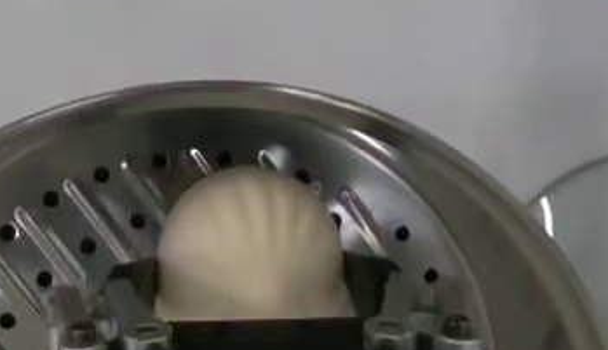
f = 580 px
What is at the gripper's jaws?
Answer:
A pale, rounded, pleated item that looks like a bun is at the gripper's jaws.
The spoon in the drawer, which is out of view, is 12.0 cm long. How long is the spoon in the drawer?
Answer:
12.0 cm
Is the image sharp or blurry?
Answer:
Somewhat blurry.
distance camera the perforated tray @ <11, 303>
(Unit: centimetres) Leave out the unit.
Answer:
23.3
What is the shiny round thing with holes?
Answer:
It is a metal steamer tray.
